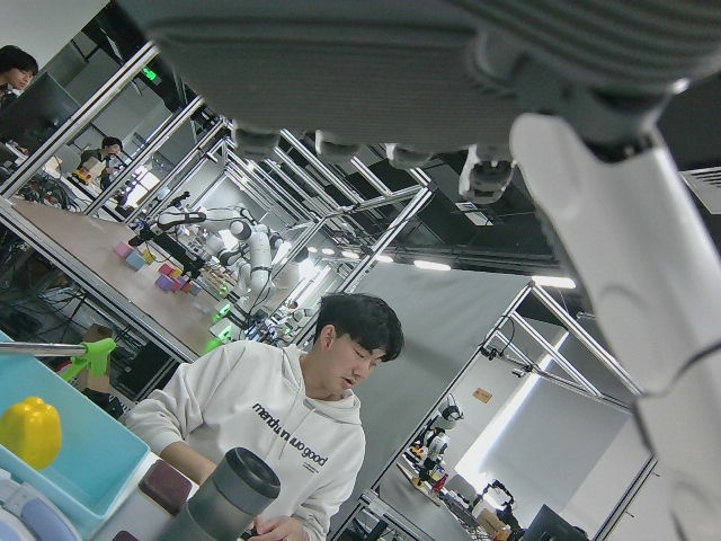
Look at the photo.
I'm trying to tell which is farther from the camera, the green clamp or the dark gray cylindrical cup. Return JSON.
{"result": "green clamp"}
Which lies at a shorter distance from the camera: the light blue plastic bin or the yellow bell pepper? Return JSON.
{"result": "yellow bell pepper"}
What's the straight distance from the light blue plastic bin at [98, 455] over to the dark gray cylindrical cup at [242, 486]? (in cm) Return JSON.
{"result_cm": 30.6}
